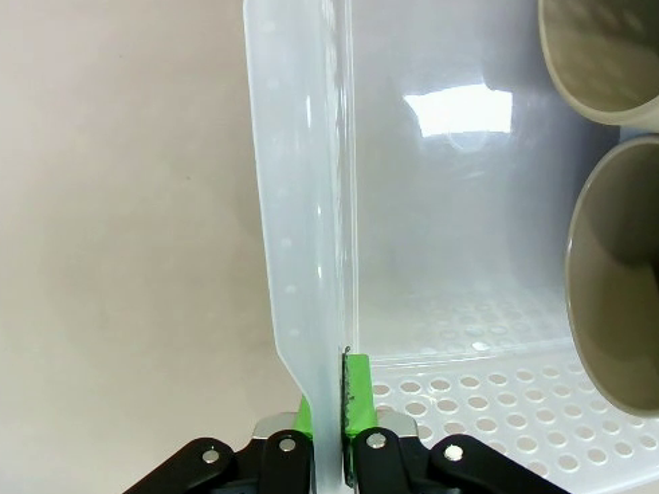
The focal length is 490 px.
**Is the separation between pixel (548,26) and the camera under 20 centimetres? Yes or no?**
Yes

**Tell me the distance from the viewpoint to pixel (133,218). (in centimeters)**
18.6 centimetres

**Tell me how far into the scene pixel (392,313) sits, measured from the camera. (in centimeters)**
20.0 centimetres

